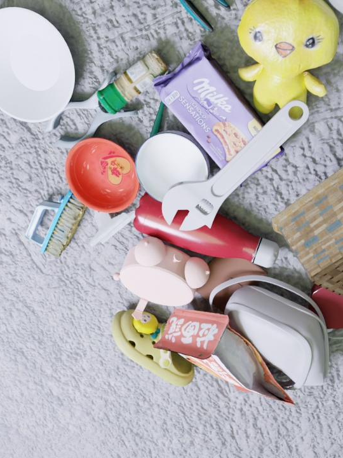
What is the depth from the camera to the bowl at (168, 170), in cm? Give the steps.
Edges: (140, 183), (204, 151)
Actual size across the line of sight ≈ 11.3 cm
Size in the image = √((204 - 140)² + (183 - 151)²) = 72 px
Focal length ≈ 580 px
Distance from the camera = focal length × actual size / size in the image = 580 × 11.3 / 72 = 91.0 cm
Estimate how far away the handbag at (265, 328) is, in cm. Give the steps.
Edges: (221, 283), (323, 383)
Actual size across the line of sight ≈ 24.7 cm
Size in the image = √((323 - 221)² + (383 - 283)²) = 143 px
Distance from the camera = focal length × actual size / size in the image = 580 × 24.7 / 143 = 100.2 cm
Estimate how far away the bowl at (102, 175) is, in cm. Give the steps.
Edges: (102, 138), (102, 212)
Actual size across the line of sight ≈ 12.3 cm
Size in the image = 212 - 138 = 74 px
Distance from the camera = focal length × actual size / size in the image = 580 × 12.3 / 74 = 96.4 cm
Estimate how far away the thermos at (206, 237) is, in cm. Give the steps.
Edges: (135, 212), (278, 253)
Actual size across the line of sight ≈ 24.2 cm
Size in the image = √((278 - 135)² + (253 - 212)²) = 149 px
Distance from the camera = focal length × actual size / size in the image = 580 × 24.2 / 149 = 94.2 cm
